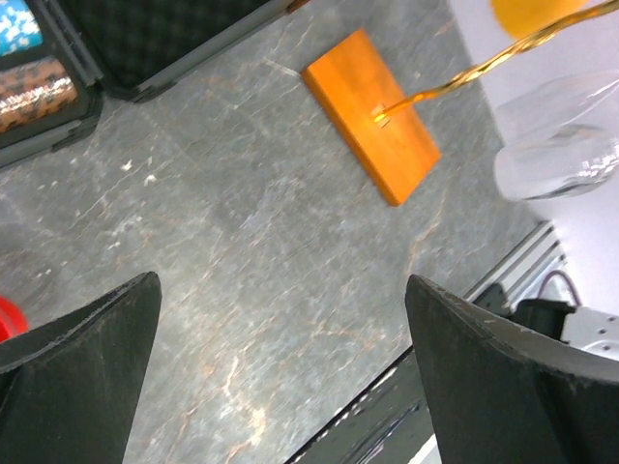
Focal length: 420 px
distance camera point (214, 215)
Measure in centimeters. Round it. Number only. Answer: 43
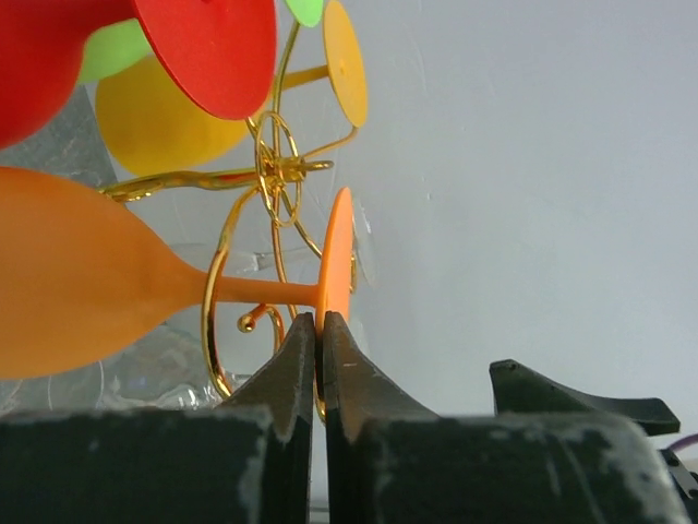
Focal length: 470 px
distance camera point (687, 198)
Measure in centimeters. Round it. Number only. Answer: 49
